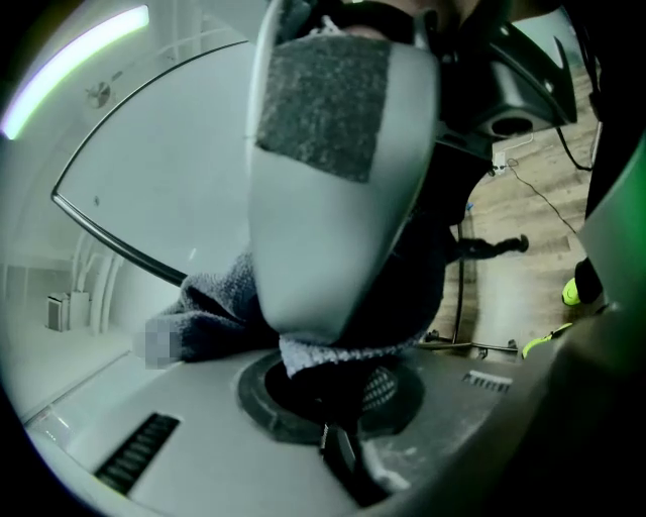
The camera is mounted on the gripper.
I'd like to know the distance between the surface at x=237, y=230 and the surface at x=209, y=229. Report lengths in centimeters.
4.5

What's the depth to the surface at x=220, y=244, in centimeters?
18.8

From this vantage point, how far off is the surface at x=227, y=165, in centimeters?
19.7

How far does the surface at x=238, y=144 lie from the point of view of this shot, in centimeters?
20.2

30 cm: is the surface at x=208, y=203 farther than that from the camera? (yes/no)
no

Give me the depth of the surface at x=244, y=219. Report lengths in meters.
0.197

